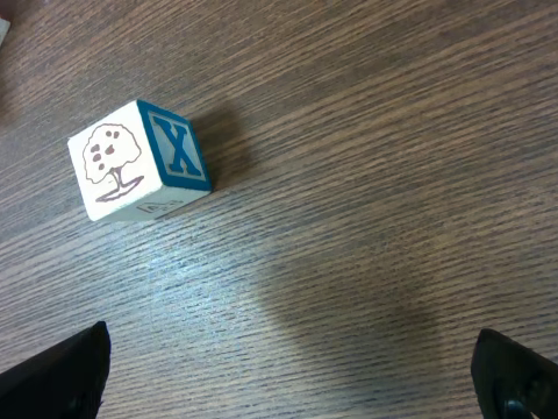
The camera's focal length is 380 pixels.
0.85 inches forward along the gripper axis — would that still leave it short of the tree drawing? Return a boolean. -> true
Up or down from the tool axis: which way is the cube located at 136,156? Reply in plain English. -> Move up.
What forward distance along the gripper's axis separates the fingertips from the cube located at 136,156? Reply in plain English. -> The cube located at 136,156 is 1.6 inches ahead.
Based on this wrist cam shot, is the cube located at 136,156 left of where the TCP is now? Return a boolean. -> true
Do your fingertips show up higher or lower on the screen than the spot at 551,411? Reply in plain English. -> The fingertips are higher in the picture.
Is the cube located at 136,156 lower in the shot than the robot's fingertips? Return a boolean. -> False.
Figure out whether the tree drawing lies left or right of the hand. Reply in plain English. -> Left, that's it.
